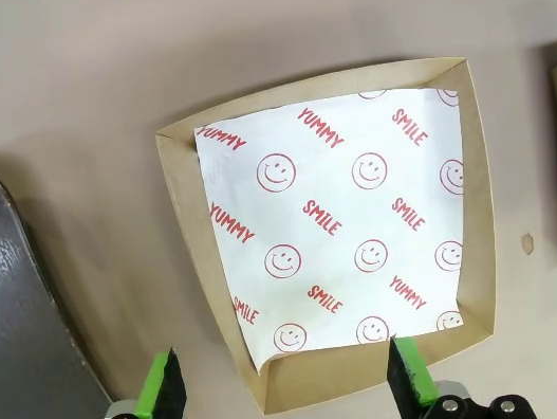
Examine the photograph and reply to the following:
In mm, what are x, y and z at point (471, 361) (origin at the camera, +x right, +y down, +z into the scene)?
(129, 100, 220)

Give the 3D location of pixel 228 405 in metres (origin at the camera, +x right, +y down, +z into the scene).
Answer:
(-0.031, 0.117, 0.207)

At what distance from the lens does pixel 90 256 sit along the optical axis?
0.586 feet

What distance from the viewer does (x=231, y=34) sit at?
161 mm

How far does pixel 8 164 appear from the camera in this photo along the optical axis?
16.3cm

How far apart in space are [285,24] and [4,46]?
14.4cm

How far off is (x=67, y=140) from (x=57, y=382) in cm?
14.4

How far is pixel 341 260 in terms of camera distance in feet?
0.622

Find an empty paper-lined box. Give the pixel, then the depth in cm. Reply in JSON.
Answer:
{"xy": [478, 181], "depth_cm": 16.2}

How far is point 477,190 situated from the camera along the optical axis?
16.4 cm

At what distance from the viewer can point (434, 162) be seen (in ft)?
0.583

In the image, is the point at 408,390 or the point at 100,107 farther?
the point at 100,107

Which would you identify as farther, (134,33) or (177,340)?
(177,340)

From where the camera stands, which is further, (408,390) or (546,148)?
(546,148)

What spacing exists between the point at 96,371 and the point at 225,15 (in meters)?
0.203

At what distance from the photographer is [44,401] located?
0.193 meters

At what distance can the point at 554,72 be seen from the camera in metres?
0.174

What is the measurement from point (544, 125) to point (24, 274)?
306mm
